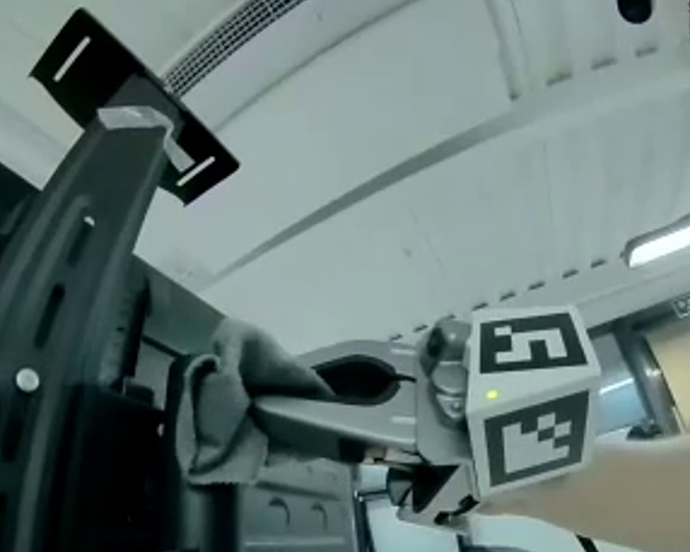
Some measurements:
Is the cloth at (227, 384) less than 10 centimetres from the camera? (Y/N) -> N
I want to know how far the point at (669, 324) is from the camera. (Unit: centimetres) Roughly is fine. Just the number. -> 244
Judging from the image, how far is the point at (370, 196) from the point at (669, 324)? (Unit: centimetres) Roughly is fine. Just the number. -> 271
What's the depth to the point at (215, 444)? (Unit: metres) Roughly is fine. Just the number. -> 0.18
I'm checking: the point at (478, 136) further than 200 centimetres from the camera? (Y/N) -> N
